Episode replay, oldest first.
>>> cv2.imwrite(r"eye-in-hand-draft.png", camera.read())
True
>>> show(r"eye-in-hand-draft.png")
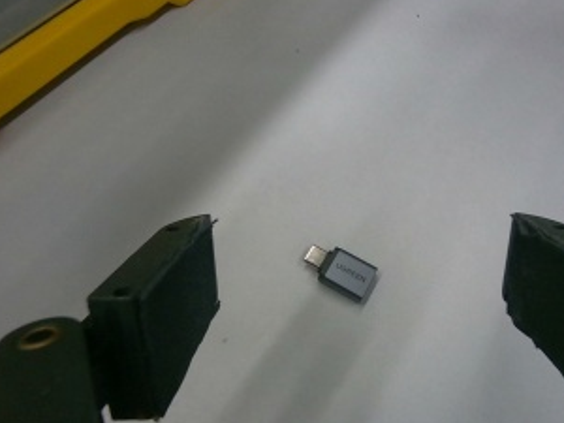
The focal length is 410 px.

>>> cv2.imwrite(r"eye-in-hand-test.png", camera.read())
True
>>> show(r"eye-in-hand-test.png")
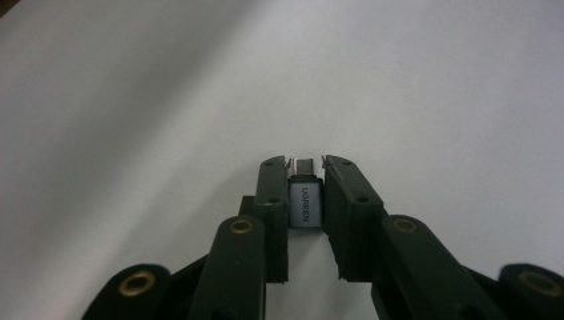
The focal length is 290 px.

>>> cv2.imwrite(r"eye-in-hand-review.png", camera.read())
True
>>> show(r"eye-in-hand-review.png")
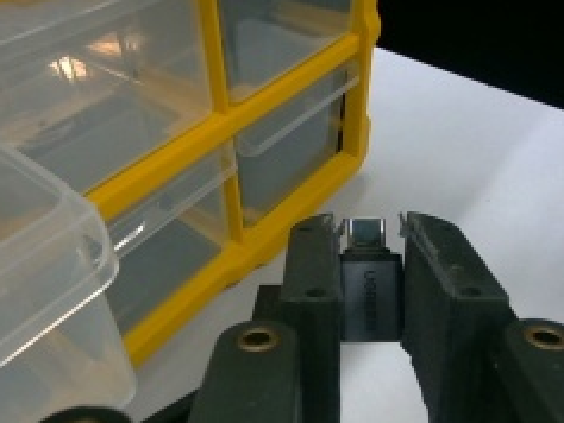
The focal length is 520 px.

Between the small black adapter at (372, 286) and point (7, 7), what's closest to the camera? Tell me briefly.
The small black adapter at (372, 286) is the nearer one.
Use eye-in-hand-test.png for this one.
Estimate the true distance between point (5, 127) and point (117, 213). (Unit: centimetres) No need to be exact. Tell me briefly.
That's roughly 6 cm.
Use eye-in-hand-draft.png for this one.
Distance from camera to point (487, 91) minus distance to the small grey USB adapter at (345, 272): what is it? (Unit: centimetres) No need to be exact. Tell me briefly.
Roughly 5 cm.
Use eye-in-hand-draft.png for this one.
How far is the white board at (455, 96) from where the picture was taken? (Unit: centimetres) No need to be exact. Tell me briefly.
Approximately 20 cm.
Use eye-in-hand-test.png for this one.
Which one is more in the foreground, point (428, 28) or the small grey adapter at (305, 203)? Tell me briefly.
The small grey adapter at (305, 203), I think.
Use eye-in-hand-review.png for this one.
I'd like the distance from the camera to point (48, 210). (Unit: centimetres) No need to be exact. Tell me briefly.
11 cm from the camera.
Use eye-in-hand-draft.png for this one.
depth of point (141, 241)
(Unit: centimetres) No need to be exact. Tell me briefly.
Somewhere near 17 cm.
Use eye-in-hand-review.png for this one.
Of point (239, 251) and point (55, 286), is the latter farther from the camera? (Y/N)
N
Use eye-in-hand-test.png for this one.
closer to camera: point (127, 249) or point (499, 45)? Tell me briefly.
Point (127, 249), it seems.
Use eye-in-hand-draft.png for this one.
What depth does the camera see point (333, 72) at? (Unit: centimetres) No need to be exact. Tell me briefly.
The camera is 21 cm from point (333, 72).
